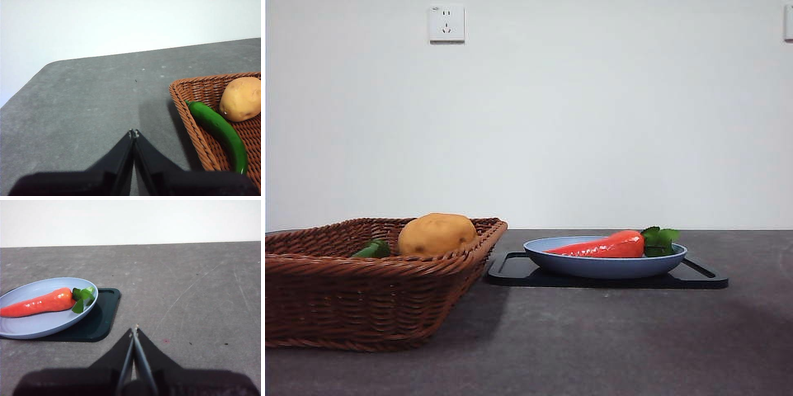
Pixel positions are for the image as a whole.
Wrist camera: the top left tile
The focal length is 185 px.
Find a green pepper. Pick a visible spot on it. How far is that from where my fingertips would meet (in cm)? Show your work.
Where the fingertips would meet: pixel (133, 135), depth ≈ 13.3 cm
Green pepper: pixel (218, 132), depth ≈ 26.6 cm
Ahead = object depth - fingertip depth = 26.6 - 13.3 = 13.3 cm
Right of the fingertips ≈ 12.1 cm
Down from the fingertips ≈ 2.2 cm
Distance = √(ahead² + right² + down²) = √(13.3² + 12.1² + 2.2²) = 18.1 cm
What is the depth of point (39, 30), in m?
0.69
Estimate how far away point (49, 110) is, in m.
0.42
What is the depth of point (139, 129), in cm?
33.8
